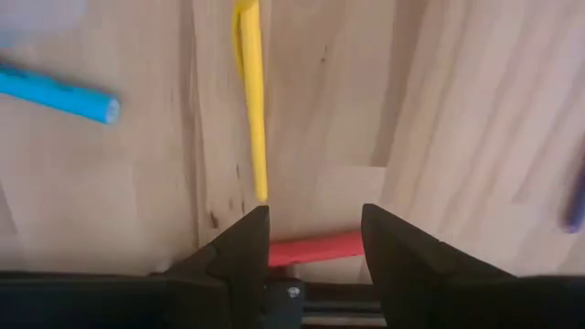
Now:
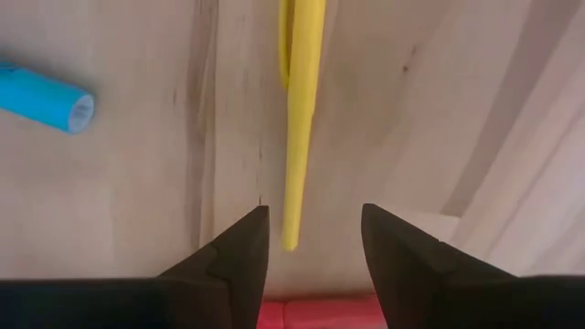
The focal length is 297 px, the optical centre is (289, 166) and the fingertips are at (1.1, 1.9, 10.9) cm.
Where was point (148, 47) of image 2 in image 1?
[153, 63]
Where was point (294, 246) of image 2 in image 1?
[265, 198]
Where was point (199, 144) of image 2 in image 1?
[190, 123]
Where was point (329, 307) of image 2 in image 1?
[297, 246]
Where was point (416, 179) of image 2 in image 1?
[346, 140]
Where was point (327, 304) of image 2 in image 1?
[296, 244]
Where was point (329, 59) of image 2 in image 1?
[271, 60]
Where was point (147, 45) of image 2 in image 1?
[152, 62]
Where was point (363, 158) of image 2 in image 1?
[305, 127]
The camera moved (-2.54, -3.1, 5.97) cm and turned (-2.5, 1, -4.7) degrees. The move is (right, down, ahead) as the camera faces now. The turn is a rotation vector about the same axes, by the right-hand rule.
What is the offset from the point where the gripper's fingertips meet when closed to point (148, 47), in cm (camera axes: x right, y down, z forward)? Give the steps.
Same point in image 1: (153, 63)
Lens distortion: small, but there's too little parallax to triangulate reliably
Depth by eye ≈ 11.8 cm
Right of the camera = (x - centre x) × depth / focal length = (148 - 289) × 11.8 / 297 = -5.6 cm
Down from the camera = (y - centre y) × depth / focal length = (47 - 166) × 11.8 / 297 = -4.7 cm
Offset = (right, down, depth) - fingertips = (-5.6, -4.7, 11.8) - (1.1, 1.9, 10.9) = (-6.7, -6.6, 0.9) cm
Would closing now pinch that exact spot? no
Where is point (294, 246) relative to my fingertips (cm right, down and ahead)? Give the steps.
Same point in image 1: (265, 198)
Lens distortion: small
Without the rotation = (265, 198) rotated by (2.5, -1, 4.7) degrees = (258, 183)
Disparity in y = 183 - 246 = -63 px
Pixels from centre = 183 - 166 = 17 px
Depth = (focal length × move down - pixels from centre × move ahead) / disparity = (297 × (-3.1) - 17 × 5.97) / (-63) = (-920.7 - 101.49) / (-63) = -1022.19 / (-63) = 16.2 cm
Right of the camera = (x - centre x) × depth / focal length = (294 - 289) × 16.2 / 297 = 0.3 cm
Down from the camera = (y - centre y) × depth / focal length = (246 - 166) × 16.2 / 297 = 4.4 cm
Offset = (right, down, depth) - fingertips = (0.3, 4.4, 16.2) - (1.1, 1.9, 10.9) = (-0.8, 2.5, 5.3) cm
Would closing now pinch that exact spot? no
